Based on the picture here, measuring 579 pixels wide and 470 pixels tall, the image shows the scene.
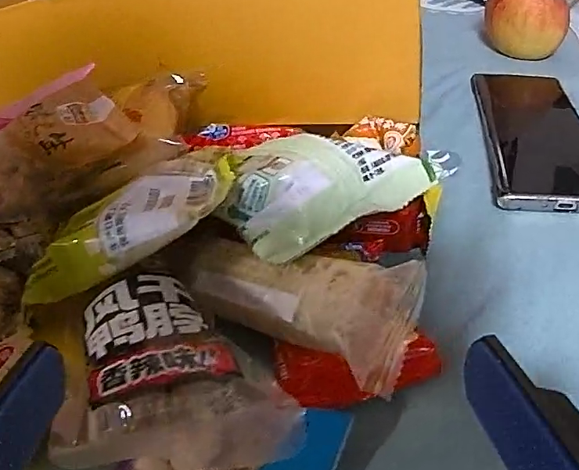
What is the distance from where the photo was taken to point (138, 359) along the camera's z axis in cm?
12.0

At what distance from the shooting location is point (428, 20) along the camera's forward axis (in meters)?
0.454

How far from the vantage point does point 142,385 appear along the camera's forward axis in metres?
0.113

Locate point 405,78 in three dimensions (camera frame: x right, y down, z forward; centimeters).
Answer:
(6.5, -8.6, 25.2)

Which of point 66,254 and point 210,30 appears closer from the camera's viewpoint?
point 66,254

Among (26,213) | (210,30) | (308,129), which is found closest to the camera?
(26,213)

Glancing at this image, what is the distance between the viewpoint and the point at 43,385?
0.092 metres

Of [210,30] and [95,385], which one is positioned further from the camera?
[210,30]

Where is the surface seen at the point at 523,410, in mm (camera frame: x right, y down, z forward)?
(45, 34, 81)

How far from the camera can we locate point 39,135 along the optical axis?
0.619 feet

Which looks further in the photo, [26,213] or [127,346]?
[26,213]

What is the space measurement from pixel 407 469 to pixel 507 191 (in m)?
0.150

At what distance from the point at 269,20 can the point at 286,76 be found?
3.5cm

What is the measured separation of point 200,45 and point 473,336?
8.13 inches

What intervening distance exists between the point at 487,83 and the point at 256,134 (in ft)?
0.631

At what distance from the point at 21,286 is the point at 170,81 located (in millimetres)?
136

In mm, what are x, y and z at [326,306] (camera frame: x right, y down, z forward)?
(11, 21, 144)

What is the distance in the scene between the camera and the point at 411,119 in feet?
0.886

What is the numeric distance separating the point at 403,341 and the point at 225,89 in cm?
19.1

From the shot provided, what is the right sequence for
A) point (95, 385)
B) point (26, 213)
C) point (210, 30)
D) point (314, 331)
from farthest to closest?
1. point (210, 30)
2. point (26, 213)
3. point (314, 331)
4. point (95, 385)

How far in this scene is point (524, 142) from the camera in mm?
261

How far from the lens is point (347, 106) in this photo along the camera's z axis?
0.271 m

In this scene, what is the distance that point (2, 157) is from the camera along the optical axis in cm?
18.5
